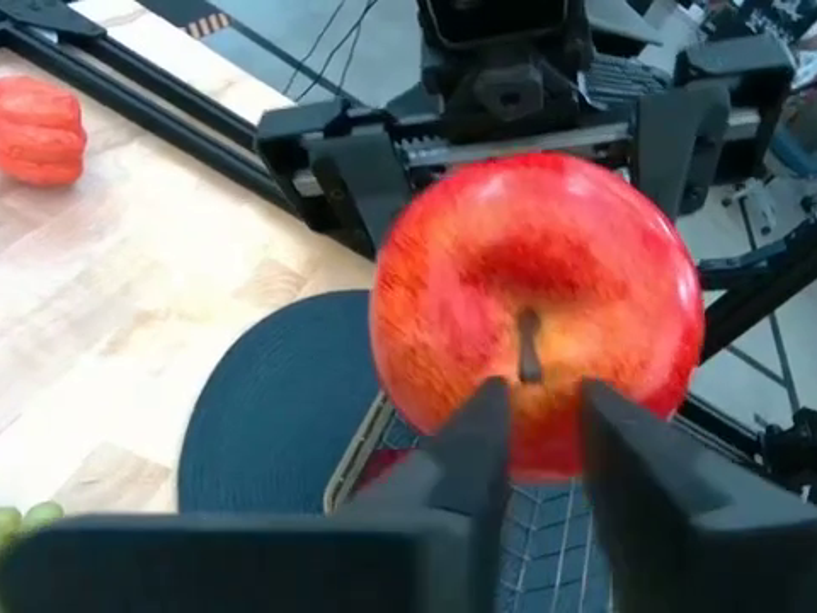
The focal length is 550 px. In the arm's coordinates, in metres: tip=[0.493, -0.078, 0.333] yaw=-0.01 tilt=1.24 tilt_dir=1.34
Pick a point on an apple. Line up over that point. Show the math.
Apple: pixel (538, 290)
Spot straight below the gripper: (542, 407)
Offset right in the picture ≈ -0.008 m
Offset up in the picture ≈ 0.017 m
Picture right, in the arm's axes = (cos(yaw), sin(yaw)) = (cos(-0.01), sin(-0.01)) = (1.000, -0.010)
Picture up, in the arm's axes = (-sin(yaw), cos(yaw)) = (0.010, 1.000)
Move = offset right × picture right + offset up × picture up = -0.008 × (1.000, -0.010) + 0.017 × (0.010, 1.000) = (-0.008, 0.017) m
New position = tip + move = (0.493, -0.078) + (-0.008, 0.017) = (0.485, -0.061) m
Length of the move = √((-0.008)² + 0.017²) = 0.019 m
Already lined up (within 0.02 m)? 0.019 < 0.02, so yes
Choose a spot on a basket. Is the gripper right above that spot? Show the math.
Basket: pixel (552, 569)
Spot straight below the gripper: (542, 407)
Offset right in the picture ≈ 0.239 m
Offset up in the picture ≈ 0.127 m, ignoring height (the point only appears below the landing spot because of the viewpoint)
Picture right, in the arm's axes = (cos(yaw), sin(yaw)) = (cos(-0.01), sin(-0.01)) = (1.000, -0.010)
Picture up, in the arm's axes = (-sin(yaw), cos(yaw)) = (0.010, 1.000)
Move = offset right × picture right + offset up × picture up = 0.239 × (1.000, -0.010) + 0.127 × (0.010, 1.000) = (0.240, 0.125) m
New position = tip + move = (0.493, -0.078) + (0.240, 0.125) = (0.733, 0.047) m
Length of the move = √(0.240² + 0.125²) = 0.271 m
Lined up (within 0.02 m)? 0.271 ≥ 0.02, so no
